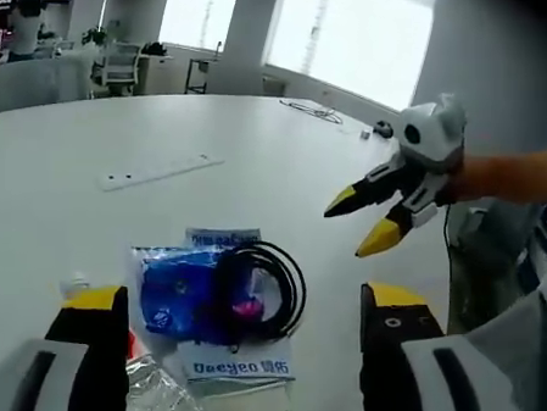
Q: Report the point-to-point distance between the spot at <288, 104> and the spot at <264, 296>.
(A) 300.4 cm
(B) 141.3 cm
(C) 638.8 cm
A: (B) 141.3 cm
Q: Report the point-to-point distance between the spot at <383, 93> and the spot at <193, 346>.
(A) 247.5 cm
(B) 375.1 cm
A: (A) 247.5 cm
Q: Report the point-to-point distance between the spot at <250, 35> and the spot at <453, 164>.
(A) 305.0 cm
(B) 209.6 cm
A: (A) 305.0 cm
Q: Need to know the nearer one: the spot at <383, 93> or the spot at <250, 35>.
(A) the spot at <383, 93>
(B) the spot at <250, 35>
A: (A) the spot at <383, 93>
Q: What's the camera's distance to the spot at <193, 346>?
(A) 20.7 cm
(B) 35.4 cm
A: (A) 20.7 cm
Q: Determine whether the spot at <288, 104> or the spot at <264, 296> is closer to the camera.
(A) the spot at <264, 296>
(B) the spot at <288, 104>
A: (A) the spot at <264, 296>
